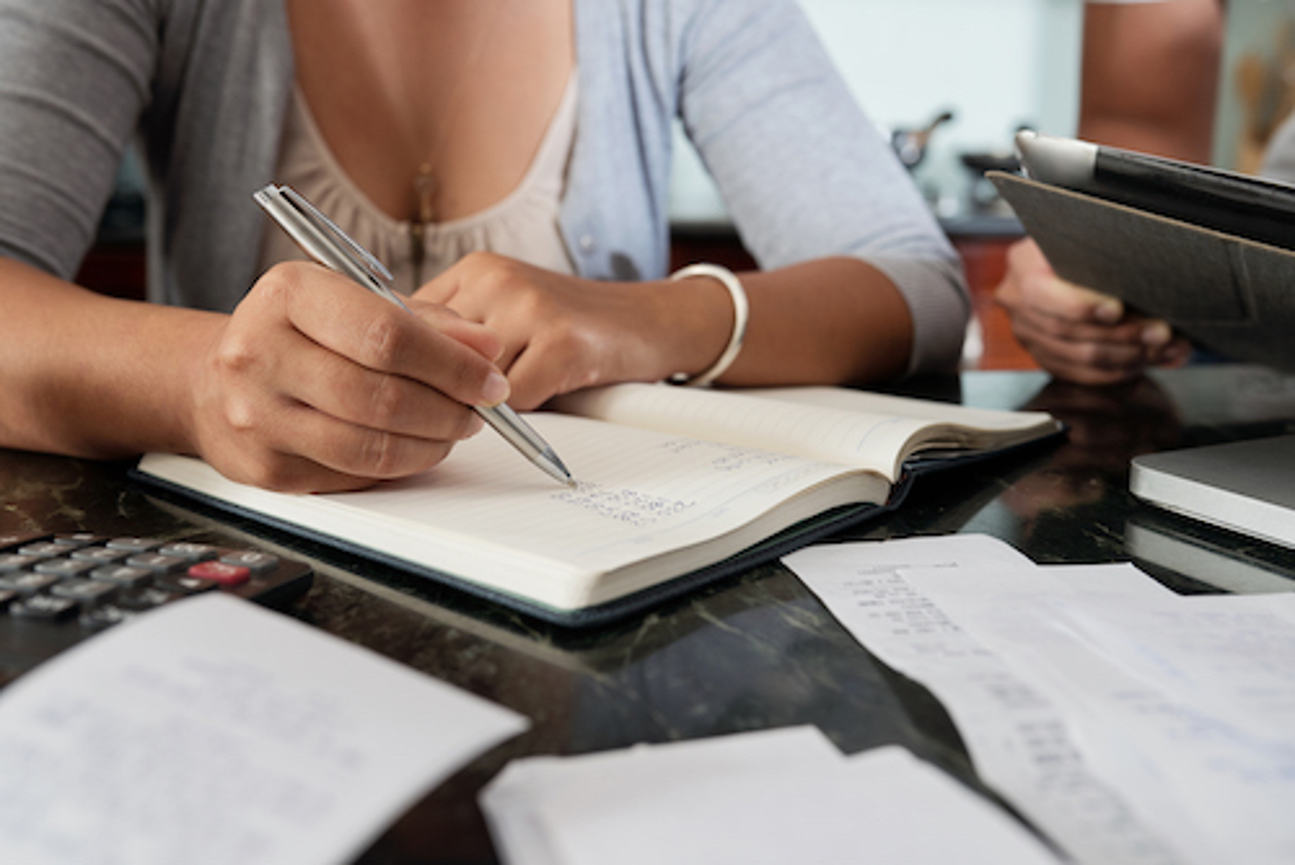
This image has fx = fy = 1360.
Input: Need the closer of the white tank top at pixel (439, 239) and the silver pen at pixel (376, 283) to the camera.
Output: The silver pen is nearer.
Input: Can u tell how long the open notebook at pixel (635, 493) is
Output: Around 26.7 centimeters, longest side.
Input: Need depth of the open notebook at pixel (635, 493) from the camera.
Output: Roughly 39.8 centimeters from the viewpoint.
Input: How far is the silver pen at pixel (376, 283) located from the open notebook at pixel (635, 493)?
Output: Around 9.9 centimeters.
